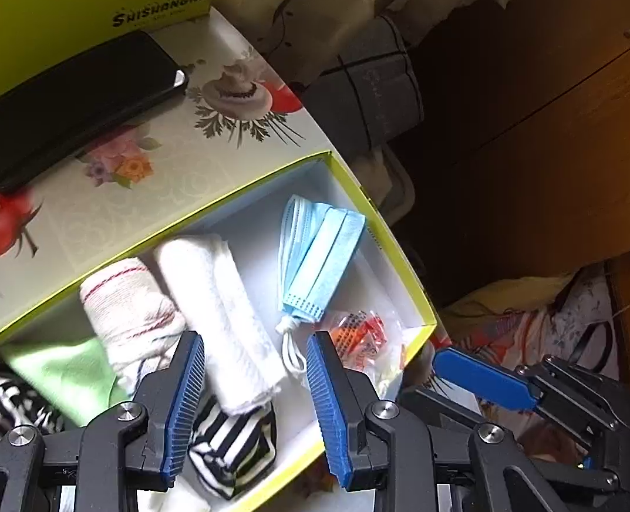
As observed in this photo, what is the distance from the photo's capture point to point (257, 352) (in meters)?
0.190

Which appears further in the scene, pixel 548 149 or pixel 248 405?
pixel 548 149

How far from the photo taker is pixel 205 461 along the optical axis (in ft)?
0.533

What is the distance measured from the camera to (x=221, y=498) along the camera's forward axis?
0.168 m

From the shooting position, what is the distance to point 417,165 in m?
0.953

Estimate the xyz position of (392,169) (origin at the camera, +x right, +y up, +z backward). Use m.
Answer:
(0.184, 0.198, -0.810)

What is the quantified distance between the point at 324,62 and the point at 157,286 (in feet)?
1.084

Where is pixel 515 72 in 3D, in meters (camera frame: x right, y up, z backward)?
(0.469, 0.397, -0.644)

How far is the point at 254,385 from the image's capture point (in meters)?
0.176

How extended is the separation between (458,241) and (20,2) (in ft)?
3.516

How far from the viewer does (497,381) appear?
15.8 cm

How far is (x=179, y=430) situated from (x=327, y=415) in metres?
0.039

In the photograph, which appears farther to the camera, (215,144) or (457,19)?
(457,19)

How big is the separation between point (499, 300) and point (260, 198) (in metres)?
0.853

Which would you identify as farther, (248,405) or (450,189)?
(450,189)

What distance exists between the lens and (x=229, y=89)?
0.266 metres

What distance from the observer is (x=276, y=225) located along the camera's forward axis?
0.248m

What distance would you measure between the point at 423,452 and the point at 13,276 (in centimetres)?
22.2

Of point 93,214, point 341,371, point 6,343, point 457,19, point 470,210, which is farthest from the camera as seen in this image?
point 470,210

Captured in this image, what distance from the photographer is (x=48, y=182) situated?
0.593 feet

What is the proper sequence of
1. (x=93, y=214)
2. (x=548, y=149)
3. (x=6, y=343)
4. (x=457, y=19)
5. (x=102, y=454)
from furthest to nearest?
(x=548, y=149), (x=457, y=19), (x=93, y=214), (x=6, y=343), (x=102, y=454)

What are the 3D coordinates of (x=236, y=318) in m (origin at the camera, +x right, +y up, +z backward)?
(-0.042, -0.034, -0.192)

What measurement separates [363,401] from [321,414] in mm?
16
